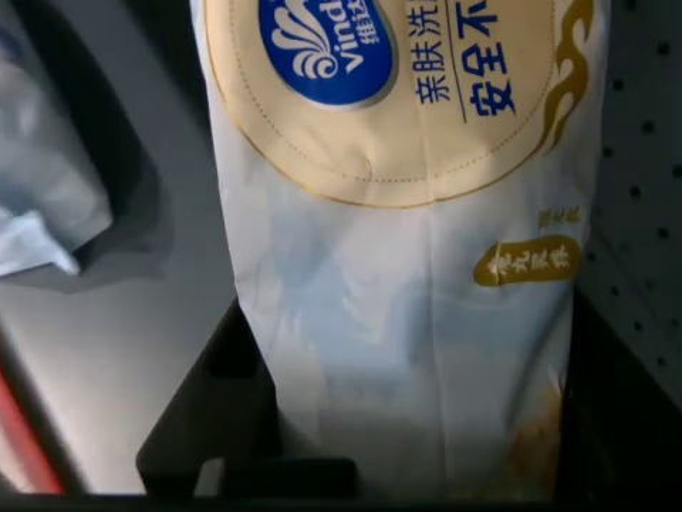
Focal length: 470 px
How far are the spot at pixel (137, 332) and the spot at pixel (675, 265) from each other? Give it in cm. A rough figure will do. about 28 centimeters
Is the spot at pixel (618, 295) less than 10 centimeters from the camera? no
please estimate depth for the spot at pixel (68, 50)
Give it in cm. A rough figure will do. about 28 centimeters
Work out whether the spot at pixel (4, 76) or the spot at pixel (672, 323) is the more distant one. the spot at pixel (672, 323)
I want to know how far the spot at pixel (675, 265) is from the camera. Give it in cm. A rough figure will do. about 24 centimeters
